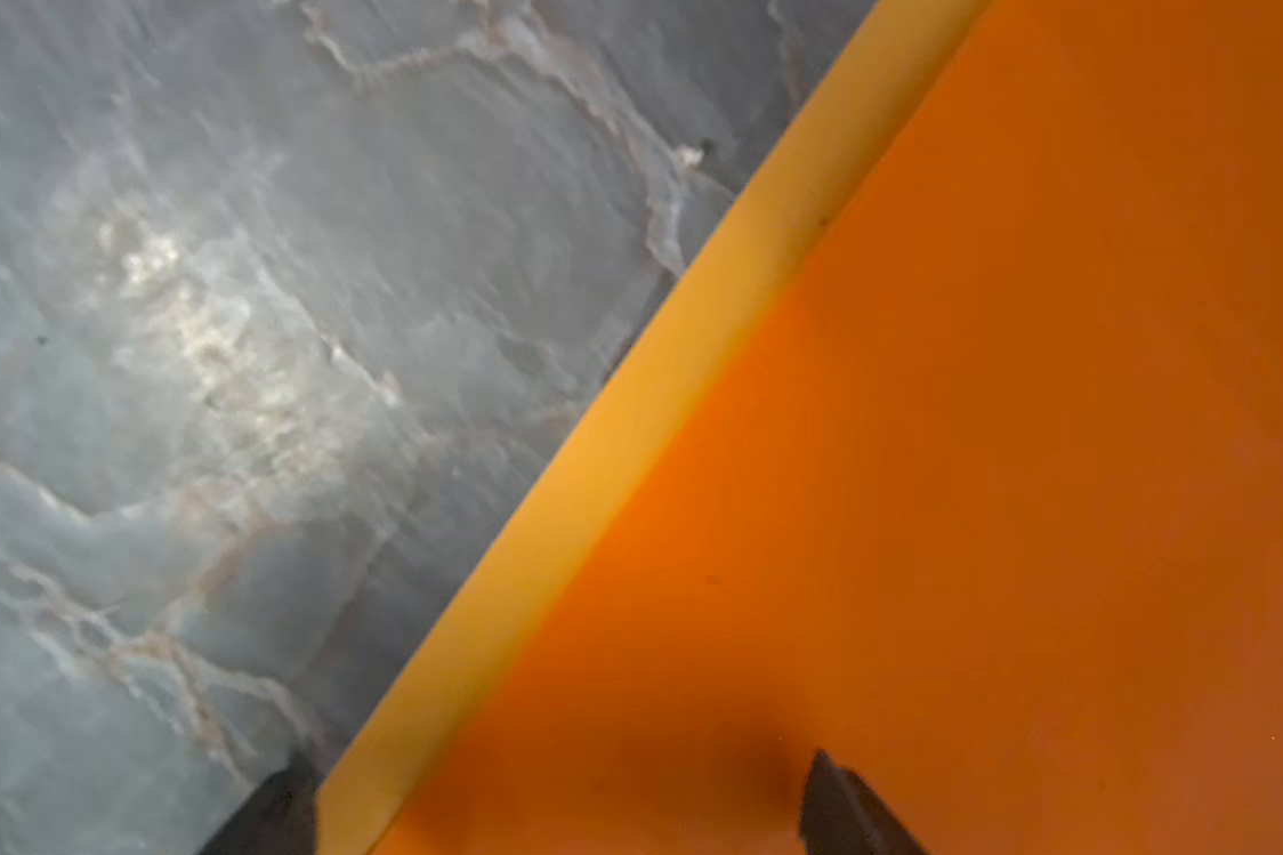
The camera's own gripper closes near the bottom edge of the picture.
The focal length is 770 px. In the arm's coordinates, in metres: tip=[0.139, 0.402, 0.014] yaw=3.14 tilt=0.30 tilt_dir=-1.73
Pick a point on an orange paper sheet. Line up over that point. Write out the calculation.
Orange paper sheet: at (1172, 312)
Spot straight below the gripper: (547, 796)
Gap right in the image: about 0.073 m
Gap up in the image: about 0.057 m
Image right, in the arm's axes = (cos(yaw), sin(yaw)) = (cos(3.14), sin(3.14)) = (-1.000, 0.002)
Image up, in the arm's axes = (-sin(yaw), cos(yaw)) = (-0.002, -1.000)
Move = gap right * image right + gap up * image up = 0.073 * (-1.000, 0.002) + 0.057 * (-0.002, -1.000) = (-0.073, -0.057) m
New position = tip + move = (0.139, 0.402) + (-0.073, -0.057) = (0.066, 0.345) m
Distance to move = sqrt((-0.073)^2 + (-0.057)^2) = 0.093 m
Already lined up (within 0.02 m)? 0.093 >= 0.02, so no
